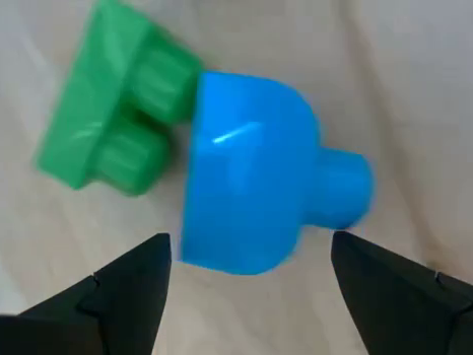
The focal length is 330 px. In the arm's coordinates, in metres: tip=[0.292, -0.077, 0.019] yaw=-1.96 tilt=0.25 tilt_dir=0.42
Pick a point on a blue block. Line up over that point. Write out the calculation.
Blue block: at (251, 189)
Going straight down, the gripper lands at: (248, 243)
Offset right in the image ≈ 0.001 m
Offset up in the image ≈ 0.020 m
Image right, in the arm's axes = (cos(yaw), sin(yaw)) = (cos(-1.96), sin(-1.96)) = (-0.379, -0.925)
Image up, in the arm's axes = (-sin(yaw), cos(yaw)) = (0.925, -0.379)
Move = offset right × image right + offset up × image up = 0.001 × (-0.379, -0.925) + 0.020 × (0.925, -0.379) = (0.018, -0.009) m
Target = tip + move = (0.292, -0.077) + (0.018, -0.009) = (0.310, -0.086) m
Length of the move = √(0.018² + (-0.009)²) = 0.02012 m
Already lined up (within 0.02 m)? 0.02012 ≥ 0.02, so no
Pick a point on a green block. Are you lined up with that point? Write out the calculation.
Green block: at (114, 131)
Going straight down, the gripper lands at: (248, 243)
Offset right in the image ≈ -0.048 m
Offset up in the image ≈ 0.038 m
Image right, in the arm's axes = (cos(yaw), sin(yaw)) = (cos(-1.96), sin(-1.96)) = (-0.379, -0.925)
Image up, in the arm's axes = (-sin(yaw), cos(yaw)) = (0.925, -0.379)
Move = offset right × image right + offset up × image up = -0.048 × (-0.379, -0.925) + 0.038 × (0.925, -0.379) = (0.053, 0.030) m
Target = tip + move = (0.292, -0.077) + (0.053, 0.030) = (0.345, -0.047) m
Length of the move = √(0.053² + 0.030²) = 0.061 m
Lined up (within 0.02 m)? 0.061 ≥ 0.02, so no
